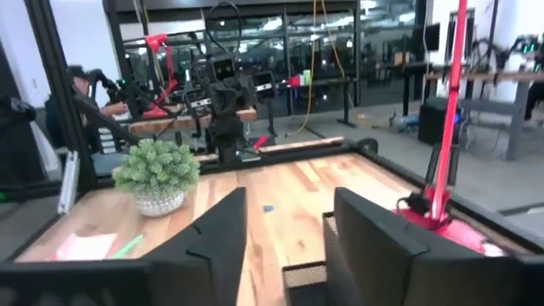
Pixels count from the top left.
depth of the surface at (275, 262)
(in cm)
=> 38.7 centimetres
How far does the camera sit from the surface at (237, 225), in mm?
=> 80 millimetres
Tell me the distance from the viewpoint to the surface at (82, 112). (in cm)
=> 64.7 centimetres
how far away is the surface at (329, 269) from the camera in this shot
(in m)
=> 0.319 metres
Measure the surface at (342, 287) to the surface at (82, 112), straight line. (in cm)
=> 67.0 centimetres
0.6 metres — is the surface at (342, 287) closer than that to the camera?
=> yes
